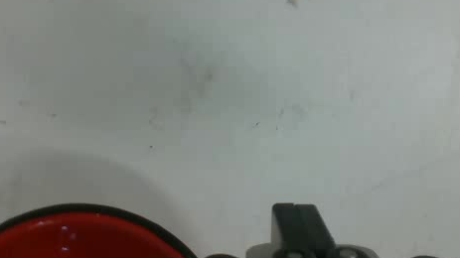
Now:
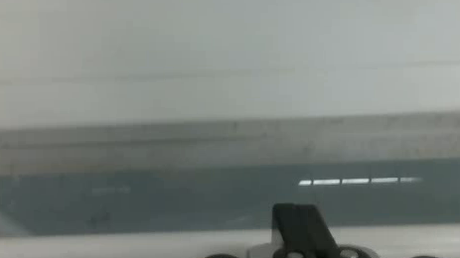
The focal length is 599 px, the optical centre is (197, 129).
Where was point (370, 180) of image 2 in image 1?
out of view
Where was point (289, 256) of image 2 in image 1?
on the gripper
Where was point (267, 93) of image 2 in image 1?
out of view
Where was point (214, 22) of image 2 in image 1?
out of view
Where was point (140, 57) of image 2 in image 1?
out of view
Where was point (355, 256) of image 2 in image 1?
on the gripper
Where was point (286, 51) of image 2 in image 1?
out of view
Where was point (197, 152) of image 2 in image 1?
out of view
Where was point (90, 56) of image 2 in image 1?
out of view
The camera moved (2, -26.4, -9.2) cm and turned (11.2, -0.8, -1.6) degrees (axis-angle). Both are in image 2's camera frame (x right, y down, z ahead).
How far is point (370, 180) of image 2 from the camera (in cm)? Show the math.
In image 1: out of view, so can't triangulate
Depth by eye ≈ 52.0 cm
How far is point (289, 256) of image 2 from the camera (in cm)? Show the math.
In image 1: it moves with the camera, so can't triangulate
Depth by eye ≈ 13.9 cm
